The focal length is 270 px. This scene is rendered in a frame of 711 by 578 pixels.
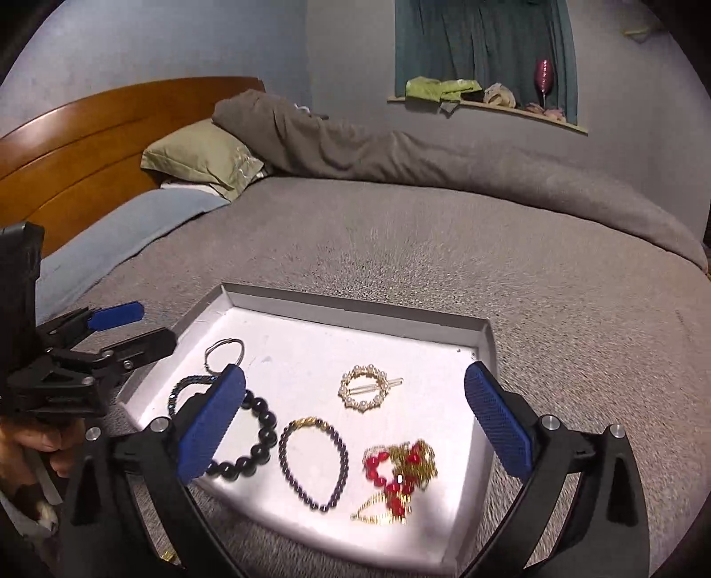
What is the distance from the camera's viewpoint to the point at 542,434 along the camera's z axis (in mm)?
58

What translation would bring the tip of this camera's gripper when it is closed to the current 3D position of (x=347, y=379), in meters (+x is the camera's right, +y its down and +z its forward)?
(-0.004, 0.035, 0.087)

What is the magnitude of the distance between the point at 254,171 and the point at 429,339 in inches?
33.68

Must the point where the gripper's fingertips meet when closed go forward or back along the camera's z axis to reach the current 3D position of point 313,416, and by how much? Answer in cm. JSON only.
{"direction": "forward", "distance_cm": 6.5}

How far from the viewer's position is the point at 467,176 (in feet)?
2.061

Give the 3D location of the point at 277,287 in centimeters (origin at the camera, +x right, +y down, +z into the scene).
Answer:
(-9.4, -0.6, 34.3)

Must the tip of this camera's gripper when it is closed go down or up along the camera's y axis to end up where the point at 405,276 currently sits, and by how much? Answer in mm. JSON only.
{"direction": "up", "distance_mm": 57}

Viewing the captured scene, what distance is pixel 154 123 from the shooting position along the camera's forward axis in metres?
0.727

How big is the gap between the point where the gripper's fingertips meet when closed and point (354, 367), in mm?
100

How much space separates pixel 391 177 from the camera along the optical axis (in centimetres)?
71.2

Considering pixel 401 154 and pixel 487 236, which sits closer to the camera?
pixel 487 236

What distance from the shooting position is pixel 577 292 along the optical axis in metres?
0.281

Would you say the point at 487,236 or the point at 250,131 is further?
the point at 250,131

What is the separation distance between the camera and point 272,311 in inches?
11.47

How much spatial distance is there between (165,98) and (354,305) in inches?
48.82

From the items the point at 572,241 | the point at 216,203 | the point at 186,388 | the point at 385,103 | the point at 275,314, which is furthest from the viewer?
the point at 385,103

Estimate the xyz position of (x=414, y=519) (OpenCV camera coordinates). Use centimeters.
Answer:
(3.9, 14.1, 12.2)

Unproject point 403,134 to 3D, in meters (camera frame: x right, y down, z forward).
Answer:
(0.166, -0.498, 0.752)

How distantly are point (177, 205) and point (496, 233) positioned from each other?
765mm

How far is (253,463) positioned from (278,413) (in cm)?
4.8

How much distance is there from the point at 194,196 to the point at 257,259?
0.444 m

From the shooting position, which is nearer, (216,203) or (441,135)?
(216,203)

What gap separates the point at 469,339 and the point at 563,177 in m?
0.670

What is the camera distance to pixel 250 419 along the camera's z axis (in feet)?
0.636

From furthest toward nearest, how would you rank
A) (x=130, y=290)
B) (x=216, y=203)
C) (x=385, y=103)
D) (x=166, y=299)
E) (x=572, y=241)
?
(x=385, y=103), (x=216, y=203), (x=572, y=241), (x=130, y=290), (x=166, y=299)

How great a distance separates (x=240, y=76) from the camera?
108.4 centimetres

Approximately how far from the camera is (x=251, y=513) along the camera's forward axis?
12.8 centimetres
